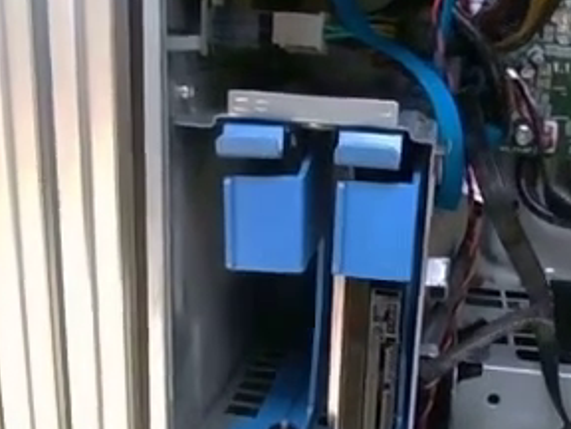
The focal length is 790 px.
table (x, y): Not found.
